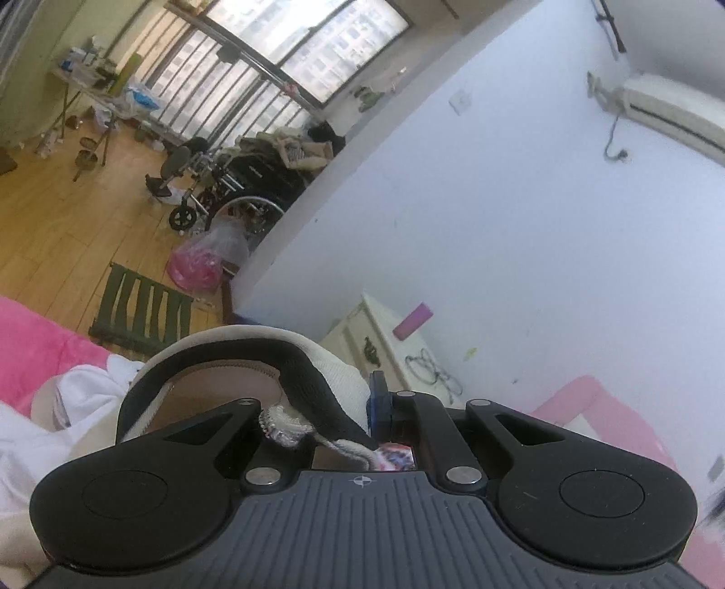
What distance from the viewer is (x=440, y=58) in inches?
45.93

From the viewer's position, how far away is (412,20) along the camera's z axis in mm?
1993

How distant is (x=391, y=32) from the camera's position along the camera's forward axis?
6.844 ft

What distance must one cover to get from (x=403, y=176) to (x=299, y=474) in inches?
50.57

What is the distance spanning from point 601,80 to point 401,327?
163.1cm

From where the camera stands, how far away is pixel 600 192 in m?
1.166

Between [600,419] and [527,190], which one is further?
[527,190]

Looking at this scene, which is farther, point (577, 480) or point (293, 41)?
point (293, 41)

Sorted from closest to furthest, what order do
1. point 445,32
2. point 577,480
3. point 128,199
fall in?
point 577,480
point 128,199
point 445,32

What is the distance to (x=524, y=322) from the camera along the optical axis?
1202 mm

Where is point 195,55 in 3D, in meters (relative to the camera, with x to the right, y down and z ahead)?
(-1.223, -1.771, 1.760)

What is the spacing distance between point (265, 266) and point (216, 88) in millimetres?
1703

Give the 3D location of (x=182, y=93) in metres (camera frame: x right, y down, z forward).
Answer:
(-1.334, -1.524, 1.894)

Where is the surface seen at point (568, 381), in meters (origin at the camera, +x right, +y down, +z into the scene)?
(0.696, 0.274, 0.994)

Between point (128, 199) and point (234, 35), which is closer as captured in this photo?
point (128, 199)

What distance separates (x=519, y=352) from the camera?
1.168 meters

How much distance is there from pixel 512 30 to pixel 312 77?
67.25 inches

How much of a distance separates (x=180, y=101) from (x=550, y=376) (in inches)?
110.08

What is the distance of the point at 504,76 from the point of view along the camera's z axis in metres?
1.075

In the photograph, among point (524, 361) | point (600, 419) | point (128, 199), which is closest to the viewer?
point (600, 419)

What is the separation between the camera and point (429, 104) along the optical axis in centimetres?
108.9

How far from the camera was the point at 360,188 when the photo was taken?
1.218m

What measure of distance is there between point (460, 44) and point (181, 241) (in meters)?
1.598
